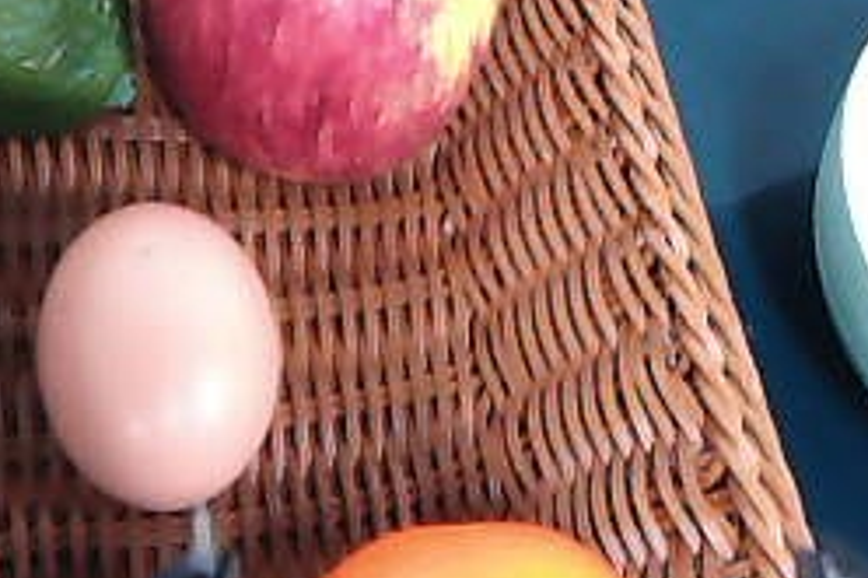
[request] If you covered the half of the photo that does show the egg at pixel (155, 327), which half would stay visible, right or left?
[reply] Right.
[request] In a left-to-right mirrored copy of this picture, which half holds the egg at pixel (155, 327): left or right?
[reply] Right.
